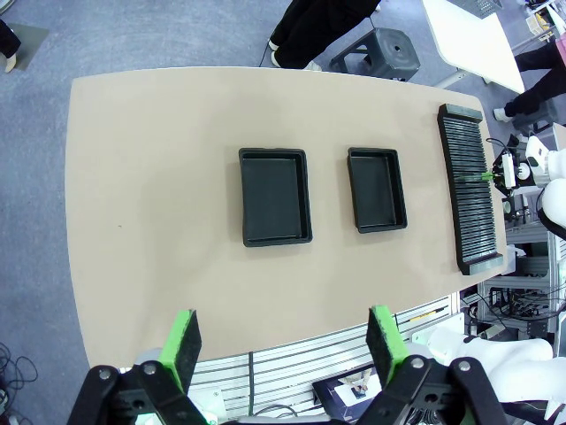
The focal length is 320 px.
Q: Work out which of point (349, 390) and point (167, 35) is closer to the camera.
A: Point (349, 390)
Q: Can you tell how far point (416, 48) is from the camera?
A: 2.00 meters
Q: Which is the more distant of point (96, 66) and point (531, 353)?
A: Point (96, 66)
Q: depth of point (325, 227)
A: 0.68 meters
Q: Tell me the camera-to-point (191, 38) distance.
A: 1.47 meters
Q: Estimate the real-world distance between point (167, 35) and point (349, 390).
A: 1.77 meters
